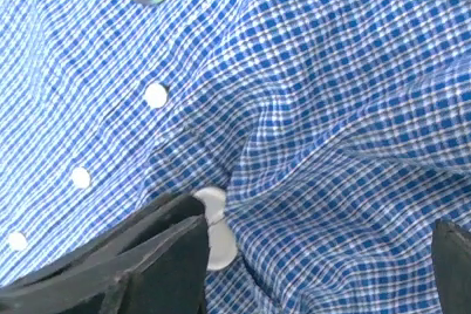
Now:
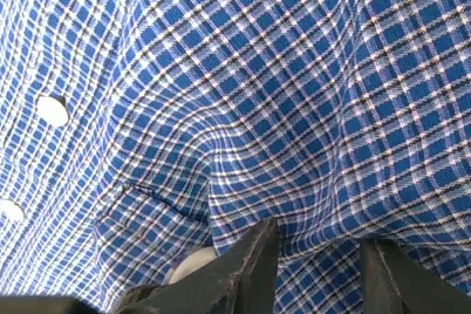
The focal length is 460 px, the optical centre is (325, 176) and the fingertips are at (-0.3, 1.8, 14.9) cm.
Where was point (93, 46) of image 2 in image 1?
[207, 50]
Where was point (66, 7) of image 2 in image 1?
[200, 23]
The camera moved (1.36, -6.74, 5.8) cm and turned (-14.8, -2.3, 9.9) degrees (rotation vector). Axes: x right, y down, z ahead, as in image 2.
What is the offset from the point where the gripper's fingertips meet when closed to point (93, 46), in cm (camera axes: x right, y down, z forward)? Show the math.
Same point in image 1: (207, 50)
Lens distortion: small
Without the rotation = (207, 50) rotated by (14.8, 2.3, -9.9) degrees = (182, -64)
Disparity in y = -64 - 46 = -110 px
Pixels from centre = -64 - 176 = -240 px
Depth = (focal length * move down - pixels from centre * move ahead) / disparity = (460 * (-6.74) - (-240) * 5.8) / (-110) = (-3100.4 - (-1392)) / (-110) = -1708.4 / (-110) = 15.5 cm
Right of the camera = (x - centre x) * depth / focal length = (93 - 325) * 15.5 / 460 = -7.8 cm
Down from the camera = (y - centre y) * depth / focal length = (46 - 176) * 15.5 / 460 = -4.4 cm
From the fingertips = (right, down, depth) - fingertips = (-7.8, -4.4, 15.5) - (-0.3, 1.8, 14.9) = (-7.5, -6.2, 0.6) cm
Between the fingers? no
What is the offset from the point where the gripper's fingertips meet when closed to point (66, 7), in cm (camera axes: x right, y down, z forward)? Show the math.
Same point in image 1: (200, 23)
Lens distortion: small
Without the rotation = (200, 23) rotated by (14.8, 2.3, -9.9) degrees = (167, -95)
Disparity in y = -95 - 7 = -102 px
Pixels from centre = -95 - 176 = -271 px
Depth = (focal length * move down - pixels from centre * move ahead) / disparity = (460 * (-6.74) - (-271) * 5.8) / (-102) = (-3100.4 - (-1571.8)) / (-102) = -1528.6 / (-102) = 15.0 cm
Right of the camera ~ -8.6 cm
Down from the camera ~ -5.6 cm
From the fingertips = (right, down, depth) - fingertips = (-8.6, -5.6, 15.0) - (-0.3, 1.8, 14.9) = (-8.3, -7.4, 0.1) cm
Between the fingers? no
